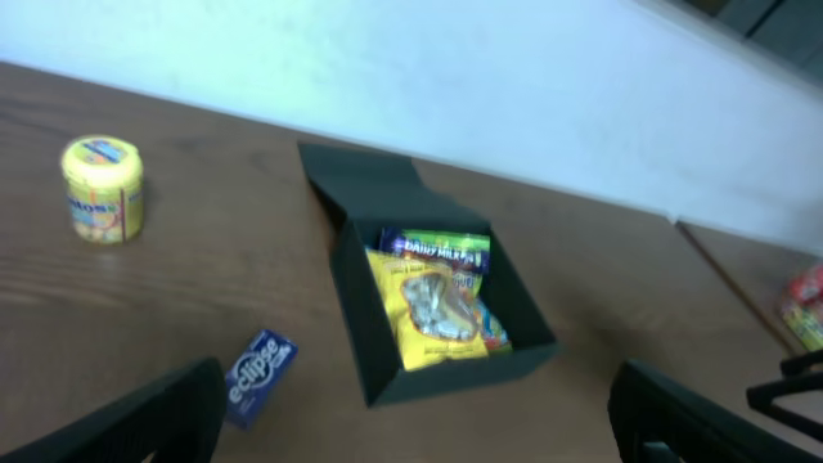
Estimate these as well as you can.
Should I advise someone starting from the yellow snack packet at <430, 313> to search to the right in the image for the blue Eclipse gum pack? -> No
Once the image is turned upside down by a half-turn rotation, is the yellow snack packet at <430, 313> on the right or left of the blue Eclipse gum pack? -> Left
